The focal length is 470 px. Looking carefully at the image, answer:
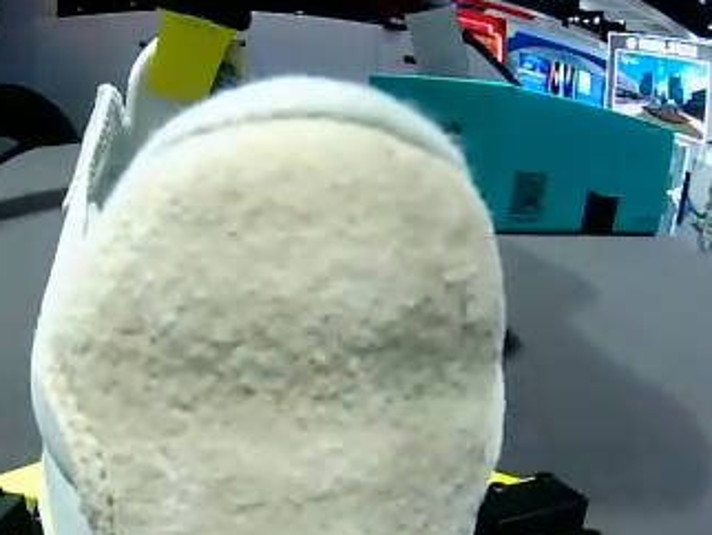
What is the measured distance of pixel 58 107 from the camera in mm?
2014

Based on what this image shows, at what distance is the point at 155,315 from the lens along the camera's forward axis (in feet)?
0.16

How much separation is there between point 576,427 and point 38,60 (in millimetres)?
2698

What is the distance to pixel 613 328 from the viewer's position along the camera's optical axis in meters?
0.28

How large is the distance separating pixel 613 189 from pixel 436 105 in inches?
8.96

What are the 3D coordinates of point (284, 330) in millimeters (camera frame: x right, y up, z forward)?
(-8, -7, 52)

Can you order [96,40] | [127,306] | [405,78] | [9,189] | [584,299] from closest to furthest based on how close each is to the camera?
[127,306] < [584,299] < [9,189] < [405,78] < [96,40]

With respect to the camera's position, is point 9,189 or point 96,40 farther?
point 96,40

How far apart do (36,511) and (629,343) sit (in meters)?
0.31

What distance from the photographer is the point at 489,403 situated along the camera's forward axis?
6.3cm

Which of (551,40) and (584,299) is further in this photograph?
(551,40)

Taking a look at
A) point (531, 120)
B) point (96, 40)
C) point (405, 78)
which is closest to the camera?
point (531, 120)

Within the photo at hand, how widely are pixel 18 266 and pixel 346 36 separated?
2.58m

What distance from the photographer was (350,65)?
2529mm

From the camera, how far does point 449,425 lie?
6.0 cm

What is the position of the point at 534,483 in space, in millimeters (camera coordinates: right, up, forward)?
(38, -42, 84)

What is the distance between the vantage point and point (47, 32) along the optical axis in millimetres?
1860

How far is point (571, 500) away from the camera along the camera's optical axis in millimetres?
75

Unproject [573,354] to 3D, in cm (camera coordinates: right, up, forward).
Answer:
(12.7, -4.7, 24.5)

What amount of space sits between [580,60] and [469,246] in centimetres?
604.8

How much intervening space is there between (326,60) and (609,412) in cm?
259.4

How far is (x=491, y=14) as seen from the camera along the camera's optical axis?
14.893 feet

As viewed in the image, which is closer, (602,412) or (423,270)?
(423,270)
